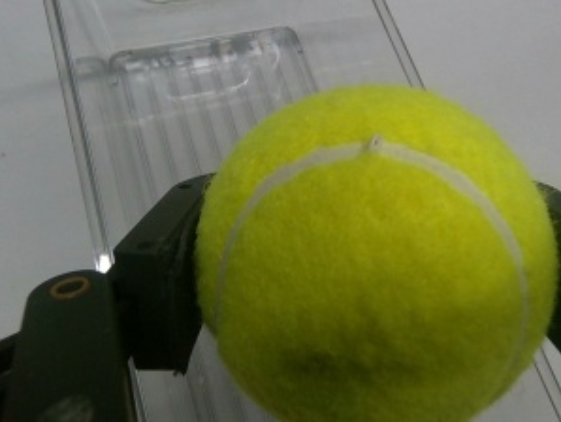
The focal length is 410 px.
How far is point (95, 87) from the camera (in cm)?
19.0
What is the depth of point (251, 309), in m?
0.066
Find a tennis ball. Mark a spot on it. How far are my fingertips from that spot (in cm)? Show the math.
Where the fingertips would meet: pixel (353, 219), depth ~ 11.2 cm
Tennis ball: pixel (379, 257), depth ~ 5.9 cm
Ahead = object depth - fingertip depth = 5.9 - 11.2 = -5.3 cm
Right of the fingertips ~ -0.1 cm
Down from the fingertips ~ 0.2 cm
Total distance = sqrt(ahead**2 + right**2 + down**2) = sqrt((-5.3)**2 + (-0.1)**2 + 0.2**2) = 5.3 cm
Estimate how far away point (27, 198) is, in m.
0.170
